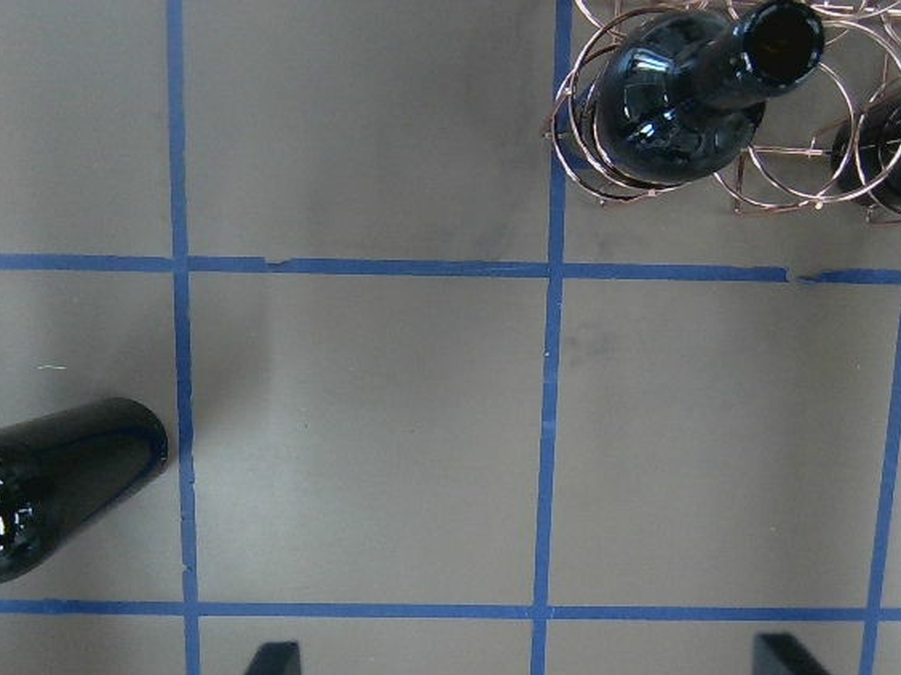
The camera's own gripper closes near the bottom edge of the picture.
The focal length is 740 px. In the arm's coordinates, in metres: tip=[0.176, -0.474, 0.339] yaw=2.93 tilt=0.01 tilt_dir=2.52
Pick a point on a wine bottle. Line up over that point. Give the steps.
Wine bottle: at (32, 479)
Going straight down, the gripper lands at: (481, 420)
Offset right in the image ≈ -0.216 m
Offset up in the image ≈ -0.002 m
Image right, in the arm's axes = (cos(yaw), sin(yaw)) = (cos(2.93), sin(2.93)) = (-0.978, 0.210)
Image up, in the arm's axes = (-sin(yaw), cos(yaw)) = (-0.210, -0.978)
Move = offset right × image right + offset up × image up = -0.216 × (-0.978, 0.210) + (-0.002) × (-0.210, -0.978) = (0.212, -0.043) m
Target = tip + move = (0.176, -0.474) + (0.212, -0.043) = (0.388, -0.517) m
Length of the move = √(0.212² + (-0.043)²) = 0.216 m
Already lined up (within 0.02 m)? 0.216 ≥ 0.02, so no
